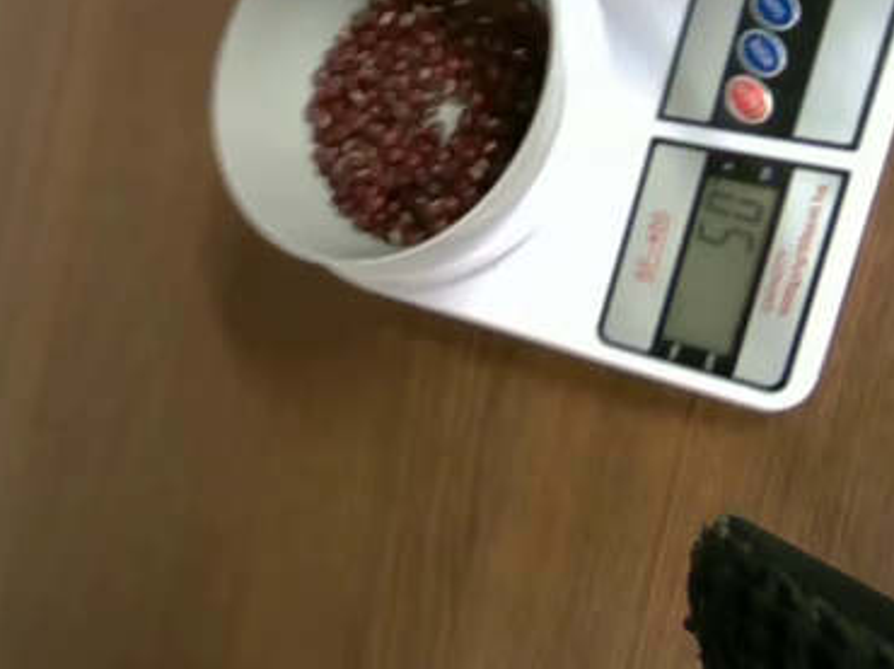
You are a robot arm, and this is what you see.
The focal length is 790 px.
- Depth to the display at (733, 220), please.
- around 23.8 cm
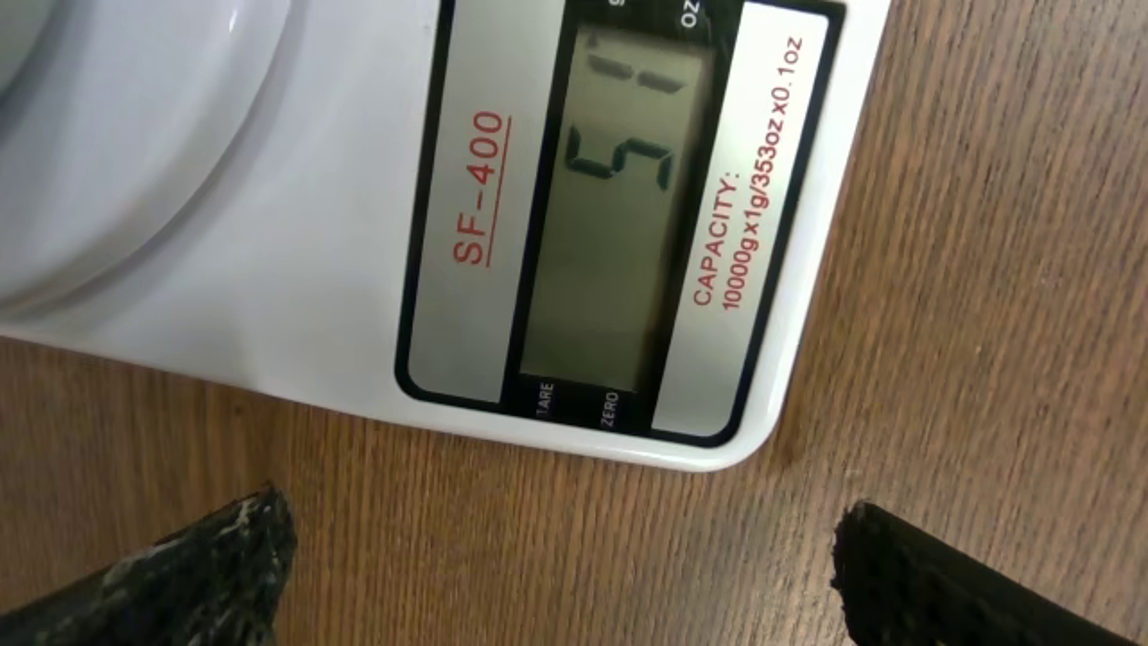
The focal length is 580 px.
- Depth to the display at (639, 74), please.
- around 8.3 cm
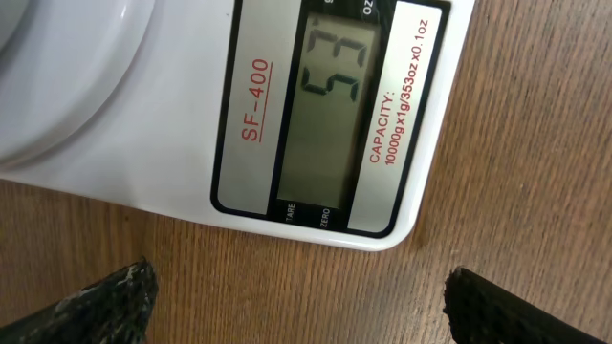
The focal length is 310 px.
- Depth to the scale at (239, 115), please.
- around 8.7 cm
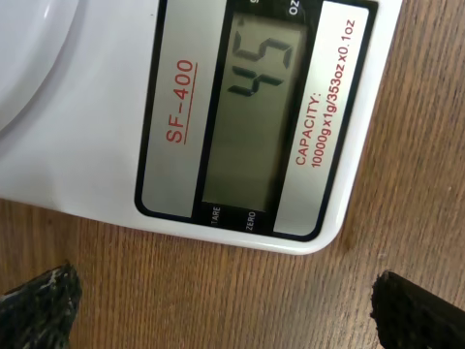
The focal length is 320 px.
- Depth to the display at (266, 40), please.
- around 8.3 cm
